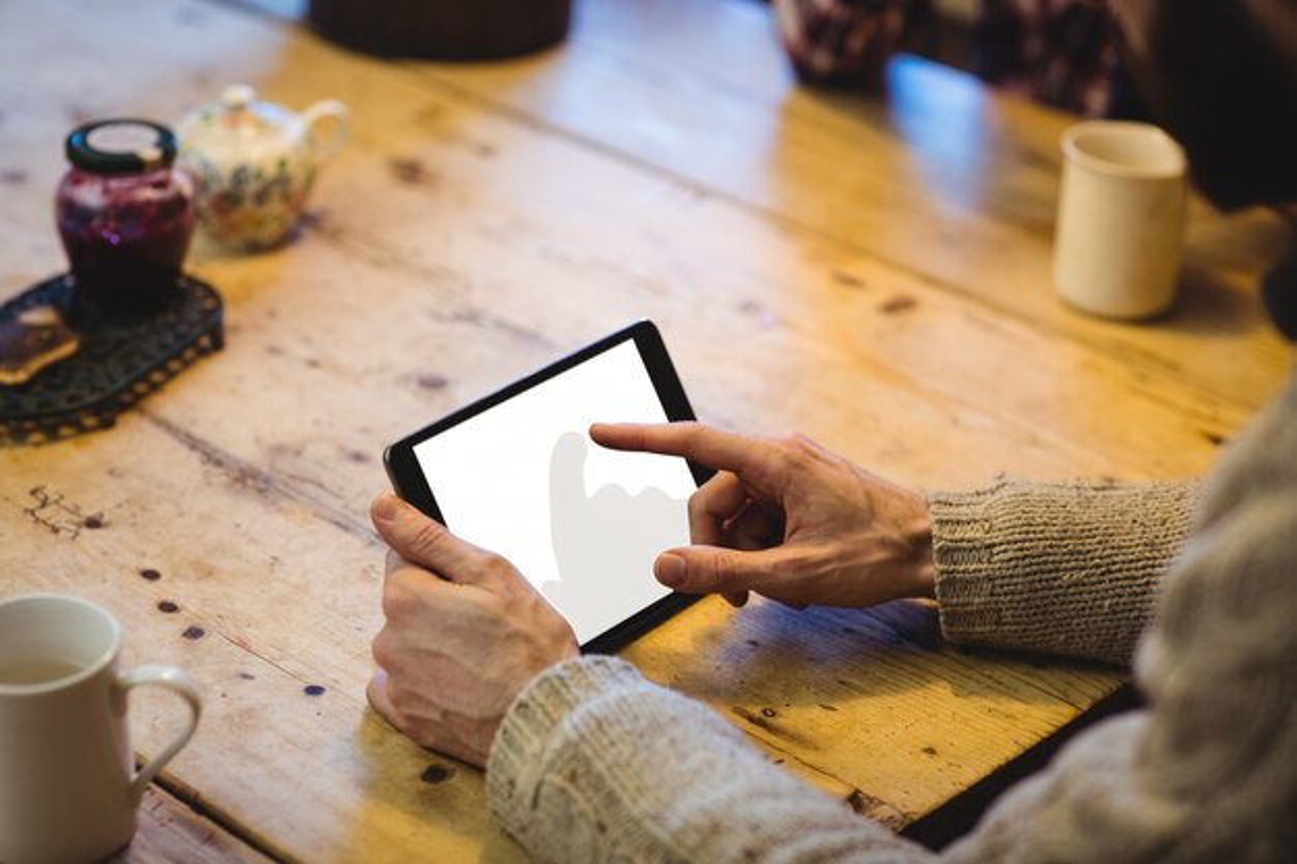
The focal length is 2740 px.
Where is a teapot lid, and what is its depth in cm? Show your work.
Pixel: (239, 117)
Endpoints: (181, 121), (295, 114)
Apparent size = √((295 - 181)² + (121 - 114)²) = 114 px
Physical size ≈ 6.4 cm
Distance from the camera = focal length · physical size / apparent size = 2740 · 6.4 / 114 = 153.8 cm
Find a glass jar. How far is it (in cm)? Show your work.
Pixel: (125, 214)
Endpoints: (121, 121), (129, 307)
Apparent size = √((129 - 121)² + (307 - 121)²) = 186 px
Physical size ≈ 9.8 cm
Distance from the camera = focal length · physical size / apparent size = 2740 · 9.8 / 186 = 144.4 cm
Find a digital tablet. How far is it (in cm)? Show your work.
Pixel: (566, 483)
Endpoints: (487, 396), (682, 603)
Apparent size = √((682 - 487)² + (603 - 396)²) = 284 px
Physical size ≈ 13.0 cm
Distance from the camera = focal length · physical size / apparent size = 2740 · 13.0 / 284 = 125.4 cm
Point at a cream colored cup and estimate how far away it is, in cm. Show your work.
Pixel: (1119, 218)
Endpoints: (1117, 318), (1123, 123)
Apparent size = √((1123 - 1117)² + (318 - 123)²) = 195 px
Physical size ≈ 11.0 cm
Distance from the camera = focal length · physical size / apparent size = 2740 · 11.0 / 195 = 154.6 cm
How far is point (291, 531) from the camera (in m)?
1.31
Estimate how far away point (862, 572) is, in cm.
125.9
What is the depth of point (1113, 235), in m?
1.54
